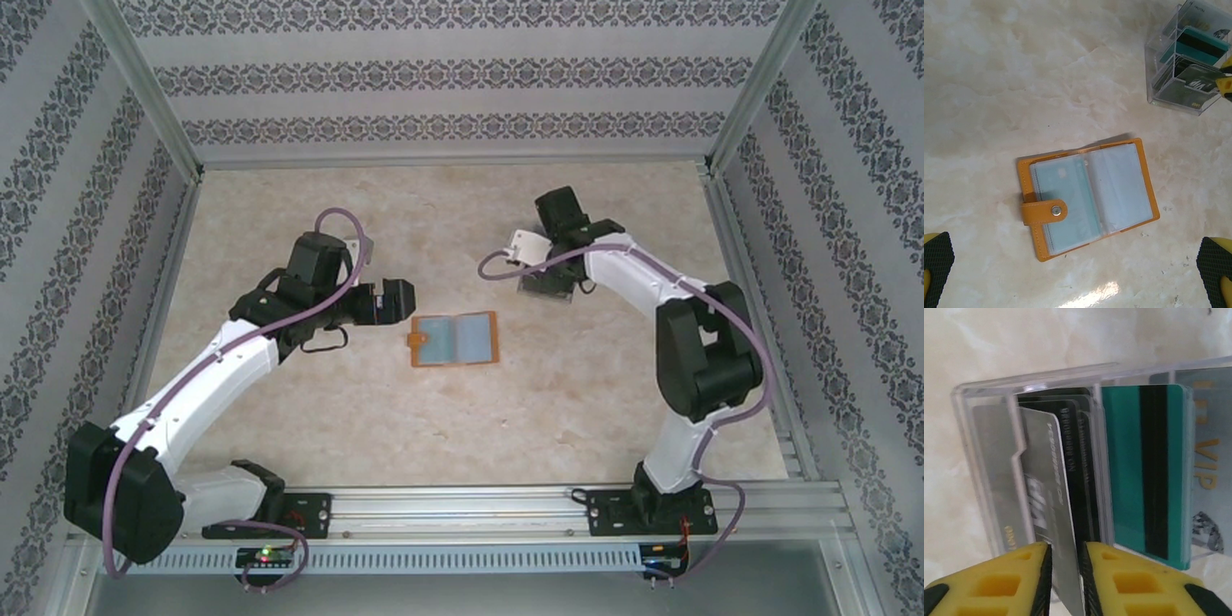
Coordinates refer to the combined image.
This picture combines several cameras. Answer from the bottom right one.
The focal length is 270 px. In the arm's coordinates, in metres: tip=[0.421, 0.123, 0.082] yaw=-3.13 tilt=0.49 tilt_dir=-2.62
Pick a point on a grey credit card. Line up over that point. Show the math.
Grey credit card: at (1045, 484)
Spot straight below the gripper: (1043, 525)
Error right in the image ≈ -0.001 m
Error up in the image ≈ 0.021 m
Image right, in the arm's axes = (cos(yaw), sin(yaw)) = (cos(-3.13), sin(-3.13)) = (-1.000, -0.012)
Image up, in the arm's axes = (-sin(yaw), cos(yaw)) = (0.012, -1.000)
Move = error right × image right + error up × image up = -0.001 × (-1.000, -0.012) + 0.021 × (0.012, -1.000) = (0.001, -0.021) m
Goal = tip + move = (0.421, 0.123) + (0.001, -0.021) = (0.422, 0.102) m
Length of the move = √(0.001² + (-0.021)²) = 0.021 m
Already lined up (within 0.02 m)? 0.021 ≥ 0.02, so no
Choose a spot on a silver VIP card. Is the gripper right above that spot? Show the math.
Silver VIP card: at (1225, 470)
Spot straight below the gripper: (1043, 525)
Error right in the image ≈ 0.085 m
Error up in the image ≈ 0.019 m
Image right, in the arm's axes = (cos(yaw), sin(yaw)) = (cos(-3.13), sin(-3.13)) = (-1.000, -0.012)
Image up, in the arm's axes = (-sin(yaw), cos(yaw)) = (0.012, -1.000)
Move = error right × image right + error up × image up = 0.085 × (-1.000, -0.012) + 0.019 × (0.012, -1.000) = (-0.085, -0.020) m
Goal = tip + move = (0.421, 0.123) + (-0.085, -0.020) = (0.336, 0.103) m
Length of the move = √((-0.085)² + (-0.020)²) = 0.087 m
Lined up (within 0.02 m)? 0.087 ≥ 0.02, so no
